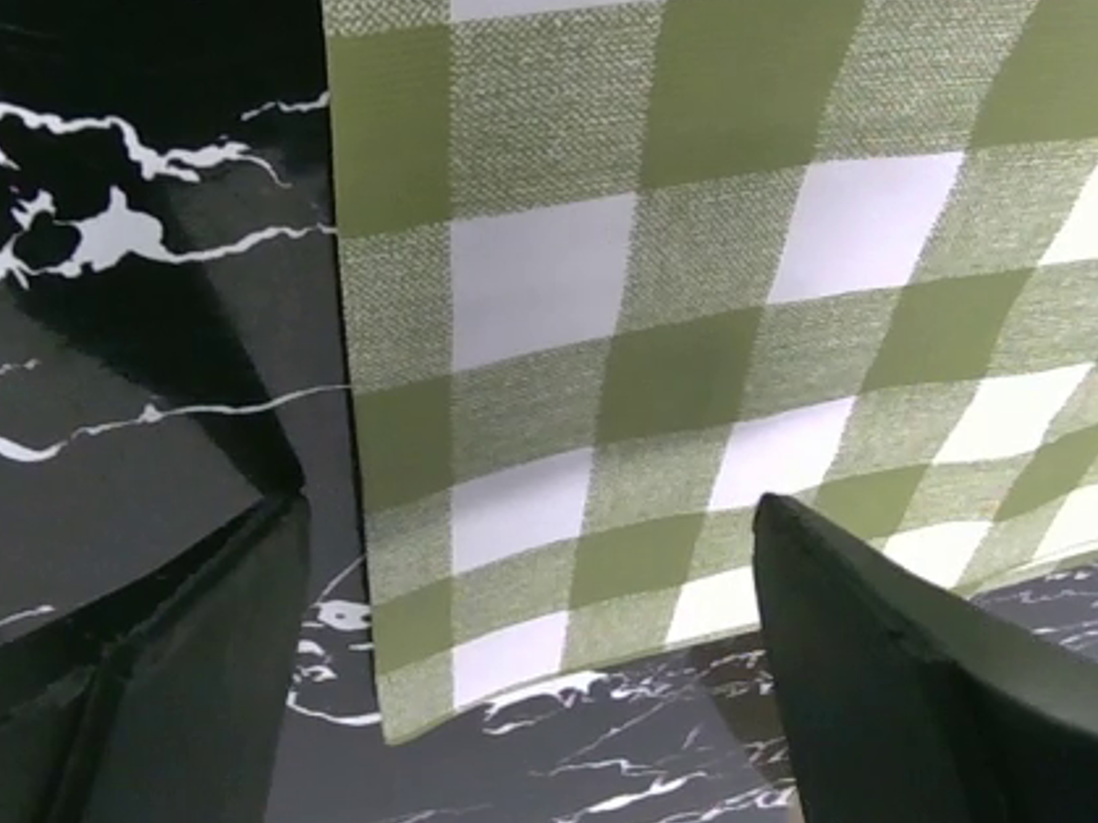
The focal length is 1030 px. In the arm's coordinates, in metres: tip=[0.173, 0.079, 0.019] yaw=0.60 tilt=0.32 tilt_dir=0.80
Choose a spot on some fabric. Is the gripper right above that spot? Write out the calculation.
Fabric: at (850, 127)
Going straight down, the gripper lands at: (503, 460)
Offset right in the image ~ 0.046 m
Offset up in the image ~ 0.051 m
Image right, in the arm's axes = (cos(yaw), sin(yaw)) = (cos(0.60), sin(0.60)) = (0.825, 0.565)
Image up, in the arm's axes = (-sin(yaw), cos(yaw)) = (-0.565, 0.825)
Move = offset right * image right + offset up * image up = 0.046 * (0.825, 0.565) + 0.051 * (-0.565, 0.825) = (0.009, 0.068) m
Goal = tip + move = (0.173, 0.079) + (0.009, 0.068) = (0.182, 0.147) m
Distance to move = sqrt(0.009**2 + 0.068**2) = 0.069 m
Lined up (within 0.02 m)? 0.069 >= 0.02, so no
